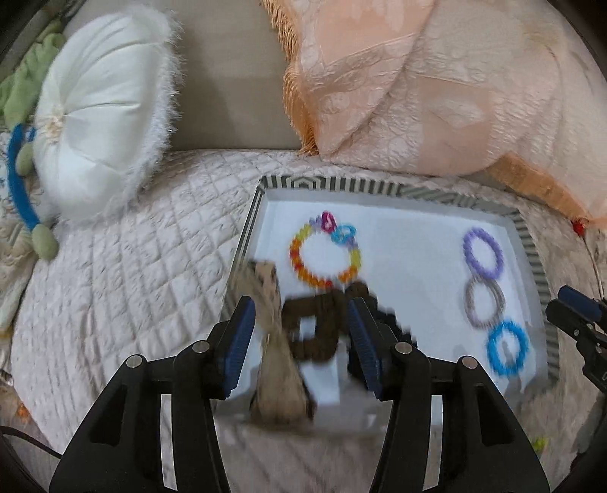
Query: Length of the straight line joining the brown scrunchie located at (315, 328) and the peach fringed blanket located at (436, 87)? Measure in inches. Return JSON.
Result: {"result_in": 11.6}
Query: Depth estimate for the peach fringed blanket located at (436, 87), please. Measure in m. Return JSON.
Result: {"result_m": 0.195}
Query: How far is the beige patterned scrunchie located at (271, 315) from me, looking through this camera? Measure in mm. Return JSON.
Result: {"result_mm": 158}
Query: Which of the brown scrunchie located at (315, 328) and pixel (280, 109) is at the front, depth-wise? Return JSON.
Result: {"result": "brown scrunchie located at (315, 328)"}
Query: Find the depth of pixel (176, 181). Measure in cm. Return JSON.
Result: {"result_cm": 30.2}
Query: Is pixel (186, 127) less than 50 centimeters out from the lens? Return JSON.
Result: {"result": true}
